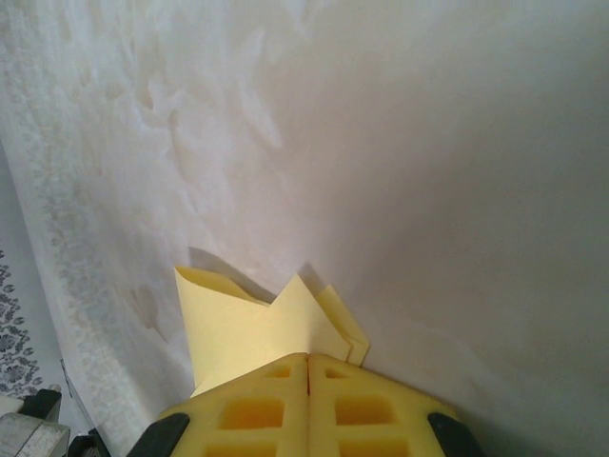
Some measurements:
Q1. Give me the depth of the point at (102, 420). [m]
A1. It's about 0.446 m away.

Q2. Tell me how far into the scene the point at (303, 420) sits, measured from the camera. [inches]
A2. I'd estimate 2.4 in.

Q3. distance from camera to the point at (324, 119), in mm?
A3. Approximately 74 mm.

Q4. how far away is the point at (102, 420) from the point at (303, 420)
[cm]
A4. approx 49.4 cm

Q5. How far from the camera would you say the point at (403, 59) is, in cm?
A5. The depth is 5.8 cm.

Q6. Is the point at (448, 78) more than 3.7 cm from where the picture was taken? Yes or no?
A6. yes

